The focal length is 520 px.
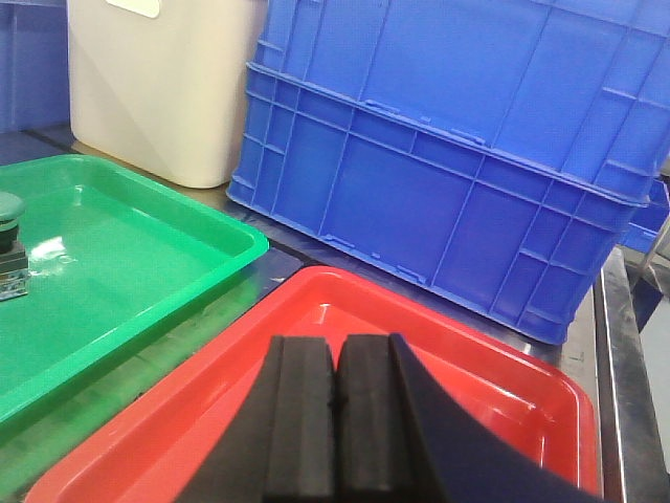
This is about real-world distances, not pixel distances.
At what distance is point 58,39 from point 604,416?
0.71 m

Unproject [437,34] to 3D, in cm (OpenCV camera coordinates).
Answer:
(9.1, -18.2, 46.6)

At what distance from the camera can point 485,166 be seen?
48.0 cm

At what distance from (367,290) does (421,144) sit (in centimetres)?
15.3

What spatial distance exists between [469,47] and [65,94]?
52.3cm

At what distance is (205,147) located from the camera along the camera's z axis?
596 millimetres

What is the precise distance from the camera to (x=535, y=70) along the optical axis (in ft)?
1.45

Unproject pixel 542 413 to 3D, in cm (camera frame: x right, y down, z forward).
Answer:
(16.1, 13.8, 40.6)

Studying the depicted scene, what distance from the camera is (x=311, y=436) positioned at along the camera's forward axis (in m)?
0.08

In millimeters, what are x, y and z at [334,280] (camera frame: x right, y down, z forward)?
(-2, 40, 464)

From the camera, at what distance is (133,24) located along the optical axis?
552mm

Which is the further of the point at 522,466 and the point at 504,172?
the point at 504,172

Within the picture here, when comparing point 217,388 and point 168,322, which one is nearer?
point 217,388

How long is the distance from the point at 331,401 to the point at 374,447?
0.01 meters

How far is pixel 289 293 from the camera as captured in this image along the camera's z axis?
1.390 ft

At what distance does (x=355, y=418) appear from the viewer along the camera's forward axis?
85 millimetres

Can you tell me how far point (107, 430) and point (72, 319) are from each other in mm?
135

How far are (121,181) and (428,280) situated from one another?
33.7cm

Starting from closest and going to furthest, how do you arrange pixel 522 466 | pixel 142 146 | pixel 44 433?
pixel 522 466
pixel 44 433
pixel 142 146

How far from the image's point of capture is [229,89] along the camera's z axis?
57.1 cm

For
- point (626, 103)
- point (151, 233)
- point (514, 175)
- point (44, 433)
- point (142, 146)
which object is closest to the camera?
point (44, 433)

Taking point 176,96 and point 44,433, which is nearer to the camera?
point 44,433

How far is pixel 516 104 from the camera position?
0.46 meters
